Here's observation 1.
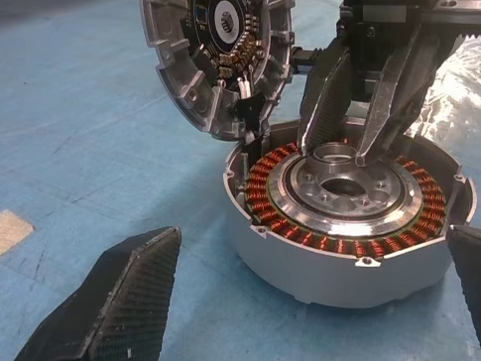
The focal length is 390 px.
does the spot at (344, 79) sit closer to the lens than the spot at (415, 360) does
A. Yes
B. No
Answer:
B.
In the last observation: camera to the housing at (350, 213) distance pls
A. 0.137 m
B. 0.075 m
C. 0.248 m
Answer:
A.
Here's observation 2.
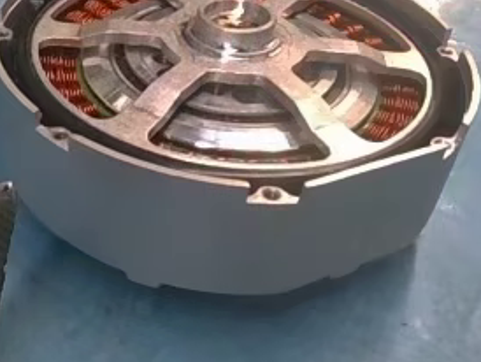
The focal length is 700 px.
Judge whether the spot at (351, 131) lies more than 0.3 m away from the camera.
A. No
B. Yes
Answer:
A.
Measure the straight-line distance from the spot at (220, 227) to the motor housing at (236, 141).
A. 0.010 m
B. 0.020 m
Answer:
B.
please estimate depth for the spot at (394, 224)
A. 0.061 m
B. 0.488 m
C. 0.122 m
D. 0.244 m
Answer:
C.
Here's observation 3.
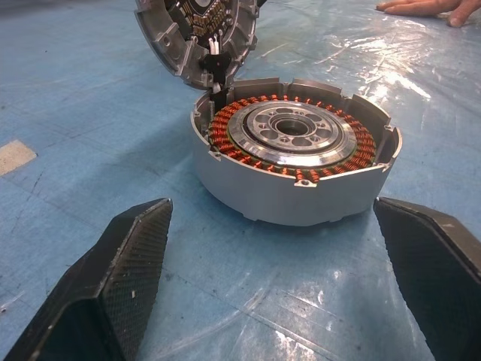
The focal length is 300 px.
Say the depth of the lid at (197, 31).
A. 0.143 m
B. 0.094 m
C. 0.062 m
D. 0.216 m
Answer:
A.
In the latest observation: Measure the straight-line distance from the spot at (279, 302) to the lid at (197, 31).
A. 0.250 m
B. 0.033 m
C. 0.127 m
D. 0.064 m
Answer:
C.
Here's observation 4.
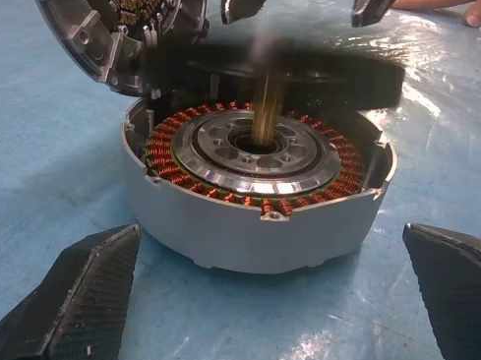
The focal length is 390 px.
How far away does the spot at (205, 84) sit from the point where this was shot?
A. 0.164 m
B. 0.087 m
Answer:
A.
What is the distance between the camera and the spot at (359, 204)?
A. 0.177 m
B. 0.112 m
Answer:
B.
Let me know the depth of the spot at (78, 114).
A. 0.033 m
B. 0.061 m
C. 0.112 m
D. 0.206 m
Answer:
D.
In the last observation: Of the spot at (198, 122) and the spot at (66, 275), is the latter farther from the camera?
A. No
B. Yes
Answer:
A.
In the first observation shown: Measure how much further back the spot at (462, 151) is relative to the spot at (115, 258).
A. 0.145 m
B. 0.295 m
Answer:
A.
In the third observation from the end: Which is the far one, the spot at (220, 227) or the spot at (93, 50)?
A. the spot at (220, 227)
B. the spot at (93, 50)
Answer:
B.
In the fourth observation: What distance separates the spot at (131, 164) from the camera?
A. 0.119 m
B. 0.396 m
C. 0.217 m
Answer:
A.
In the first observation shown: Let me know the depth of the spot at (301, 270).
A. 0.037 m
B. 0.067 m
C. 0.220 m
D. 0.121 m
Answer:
D.
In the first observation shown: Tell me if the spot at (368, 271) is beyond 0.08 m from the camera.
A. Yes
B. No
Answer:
A.
